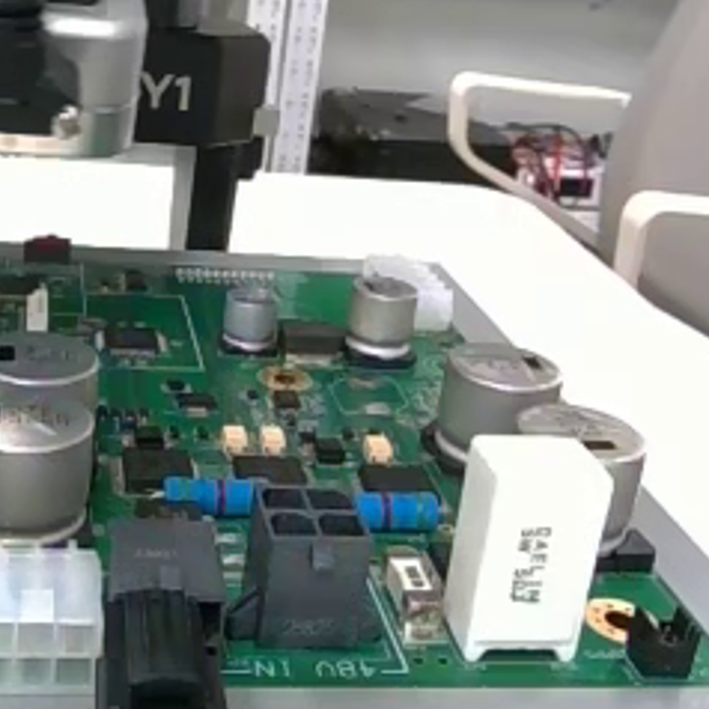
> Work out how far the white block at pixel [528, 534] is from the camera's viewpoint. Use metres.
Somewhere near 0.147 m.
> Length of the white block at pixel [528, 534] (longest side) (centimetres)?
Maybe 2.9 cm.
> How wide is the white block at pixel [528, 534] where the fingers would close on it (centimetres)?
I'd estimate 1.7 cm.
